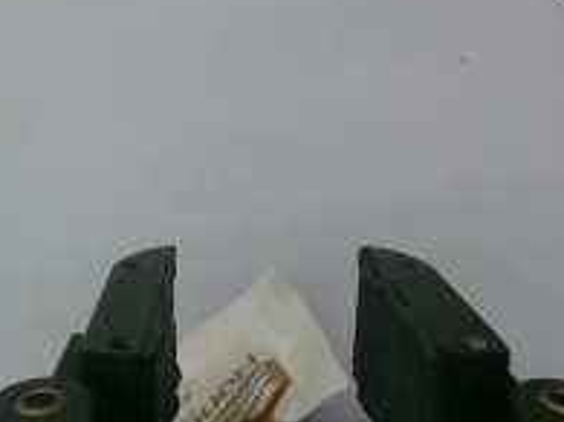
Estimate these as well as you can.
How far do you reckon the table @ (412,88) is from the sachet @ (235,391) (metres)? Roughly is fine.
About 0.11 m.
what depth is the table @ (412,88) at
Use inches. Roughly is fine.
Roughly 7 in.
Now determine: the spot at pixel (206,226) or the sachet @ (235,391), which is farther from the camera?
The spot at pixel (206,226) is further away.
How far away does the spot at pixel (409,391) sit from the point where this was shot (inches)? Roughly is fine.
About 3 in.
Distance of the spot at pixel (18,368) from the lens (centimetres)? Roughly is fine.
It's about 14 cm away.
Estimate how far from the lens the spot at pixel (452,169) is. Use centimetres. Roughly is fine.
Maybe 17 cm.
